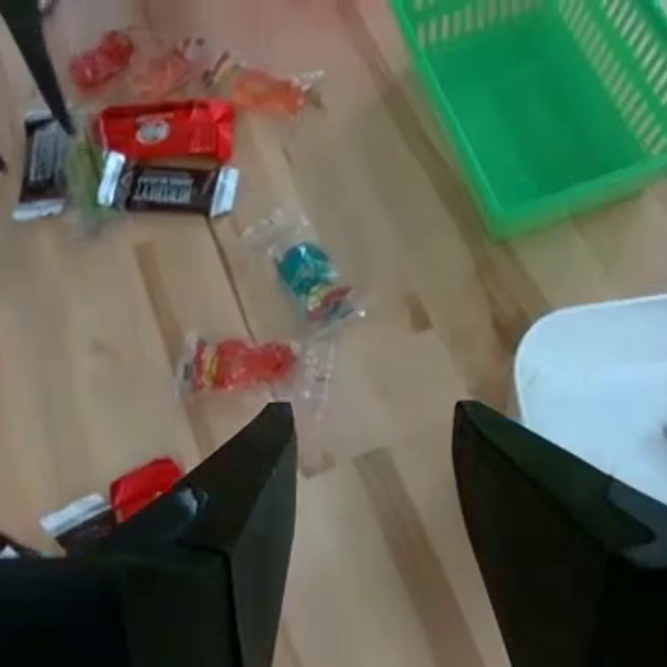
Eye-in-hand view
**Question:** What would it take, sideways and vertically, for the arm to point at the green basket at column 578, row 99, in centimetres?
**Answer:** right: 12.1 and up: 5.9

**Question:** Fingertips to the white bin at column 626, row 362: how far, in centimetres?
**Answer:** 20.9

**Question:** Along the tool's pointing axis, how far past the tip is the green basket, in centimetres?
**Answer:** 25.3

